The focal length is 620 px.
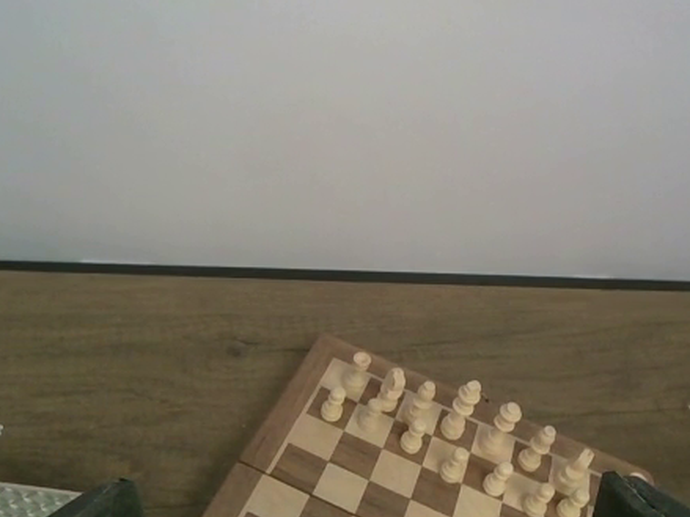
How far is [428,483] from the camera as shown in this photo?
1.382ft

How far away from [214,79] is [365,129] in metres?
0.137

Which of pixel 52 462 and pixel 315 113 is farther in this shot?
pixel 315 113

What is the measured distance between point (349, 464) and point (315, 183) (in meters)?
0.268

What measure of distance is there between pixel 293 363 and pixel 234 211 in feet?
0.525

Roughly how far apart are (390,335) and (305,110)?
214 millimetres

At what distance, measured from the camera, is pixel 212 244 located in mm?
604

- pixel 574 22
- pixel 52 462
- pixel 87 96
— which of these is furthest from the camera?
pixel 574 22

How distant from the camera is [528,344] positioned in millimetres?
594

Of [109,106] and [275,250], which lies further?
[275,250]

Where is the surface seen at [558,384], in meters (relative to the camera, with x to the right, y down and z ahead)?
(0.199, 0.117, 0.560)

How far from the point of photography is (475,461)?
445mm

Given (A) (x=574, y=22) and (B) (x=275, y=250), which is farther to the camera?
(B) (x=275, y=250)

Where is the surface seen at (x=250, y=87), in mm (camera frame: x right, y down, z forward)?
(-76, -139, 510)

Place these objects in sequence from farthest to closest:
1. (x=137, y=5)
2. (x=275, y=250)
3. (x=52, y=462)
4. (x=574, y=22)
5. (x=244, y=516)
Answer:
(x=275, y=250)
(x=574, y=22)
(x=137, y=5)
(x=52, y=462)
(x=244, y=516)

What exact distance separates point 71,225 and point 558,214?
49.0 cm

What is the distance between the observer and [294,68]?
50.7cm

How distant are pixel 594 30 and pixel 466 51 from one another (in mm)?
117

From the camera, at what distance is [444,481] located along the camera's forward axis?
42.5cm

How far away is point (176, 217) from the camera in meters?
0.576

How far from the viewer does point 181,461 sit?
42.7cm

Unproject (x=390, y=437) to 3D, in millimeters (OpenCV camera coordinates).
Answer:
(34, 132, 446)

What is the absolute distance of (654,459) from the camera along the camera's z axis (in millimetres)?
510
